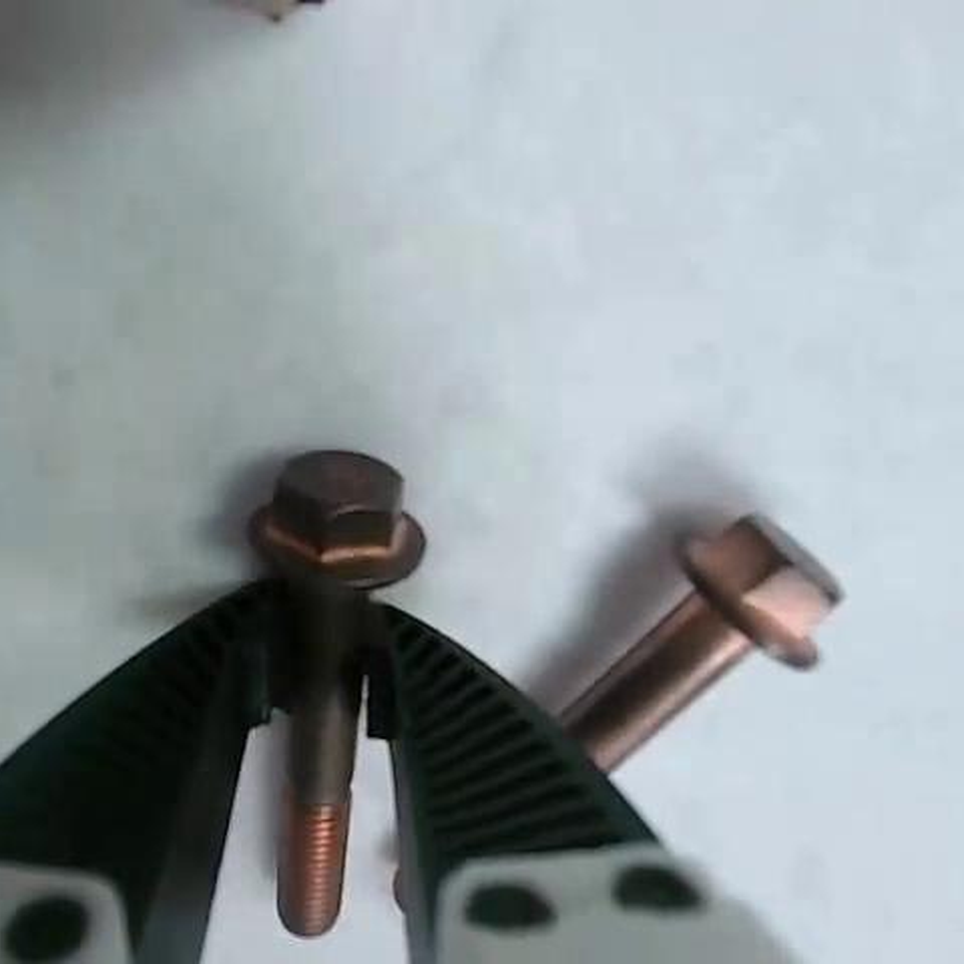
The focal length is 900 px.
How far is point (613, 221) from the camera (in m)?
0.103
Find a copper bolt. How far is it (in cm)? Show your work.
Position in the image: (764, 591)
Endpoints: (595, 683), (820, 566)
Apparent size = √((820 − 595)² + (683 − 566)²) = 254 px
True size ≈ 3.3 cm
Distance = focal length × true size ÷ apparent size = 900 × 3.3 ÷ 254 = 11.7 cm
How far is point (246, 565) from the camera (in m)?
0.121
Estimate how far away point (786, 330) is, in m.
0.108
